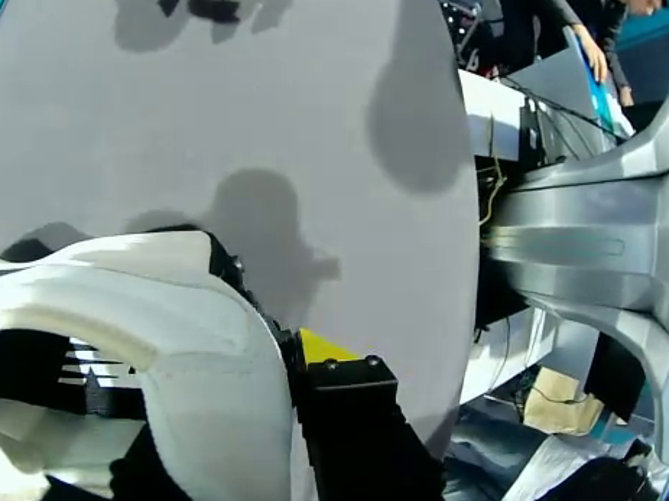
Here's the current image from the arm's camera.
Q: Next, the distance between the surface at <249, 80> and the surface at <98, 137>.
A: I'd say 14.7cm.
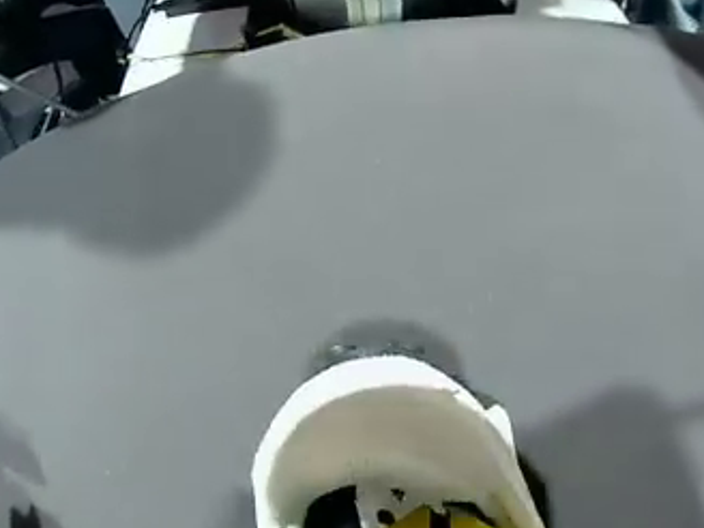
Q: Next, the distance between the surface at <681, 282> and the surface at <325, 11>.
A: I'd say 59.4cm.
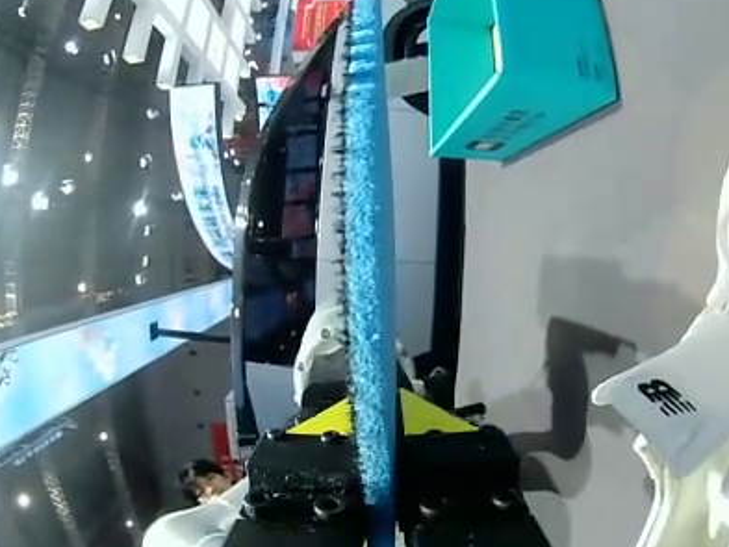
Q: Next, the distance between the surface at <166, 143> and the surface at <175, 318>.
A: I'd say 310.0cm.
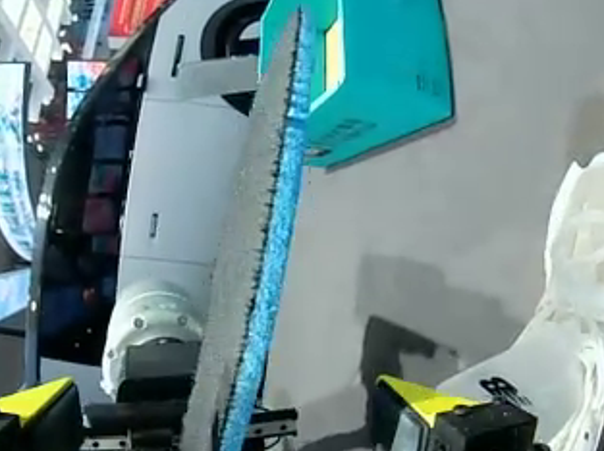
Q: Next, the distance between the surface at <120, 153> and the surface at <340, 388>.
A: I'd say 238.0cm.
